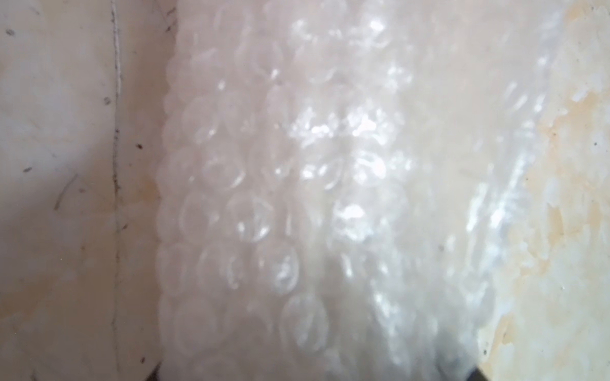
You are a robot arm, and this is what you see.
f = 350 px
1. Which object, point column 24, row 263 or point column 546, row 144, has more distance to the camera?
point column 546, row 144
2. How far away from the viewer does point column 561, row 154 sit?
around 18.8 cm
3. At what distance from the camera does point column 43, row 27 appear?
around 9.6 cm
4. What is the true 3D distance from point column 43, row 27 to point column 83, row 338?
around 8.4 cm
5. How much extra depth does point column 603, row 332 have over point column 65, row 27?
around 10.7 cm
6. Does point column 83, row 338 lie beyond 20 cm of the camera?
no
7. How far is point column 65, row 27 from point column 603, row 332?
around 29.2 cm
